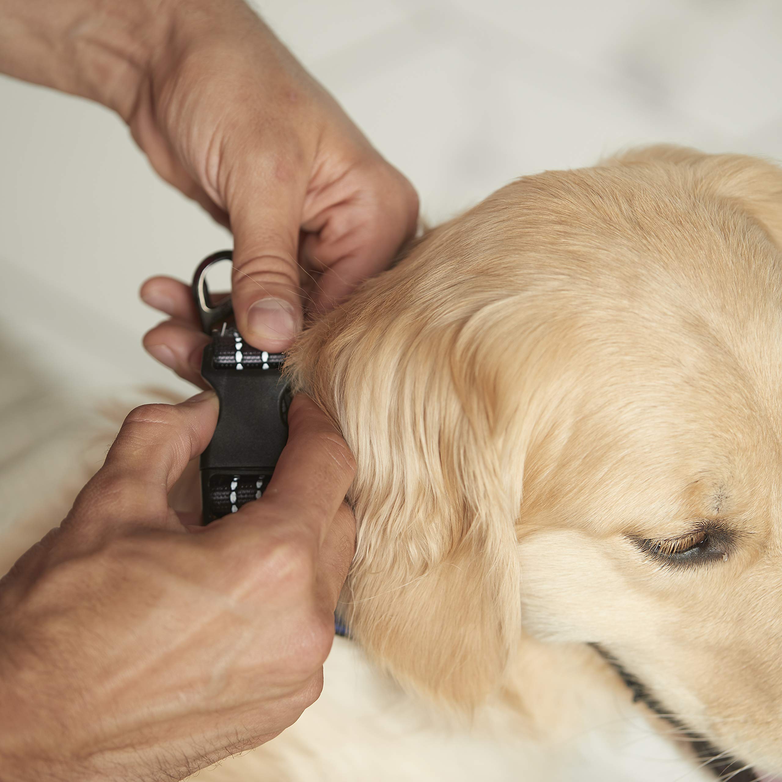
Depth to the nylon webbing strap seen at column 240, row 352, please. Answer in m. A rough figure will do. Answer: 0.39 m
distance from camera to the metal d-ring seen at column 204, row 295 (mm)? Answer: 418 mm
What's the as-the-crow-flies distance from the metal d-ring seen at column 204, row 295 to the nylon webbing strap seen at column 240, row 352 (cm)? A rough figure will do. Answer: 4 cm
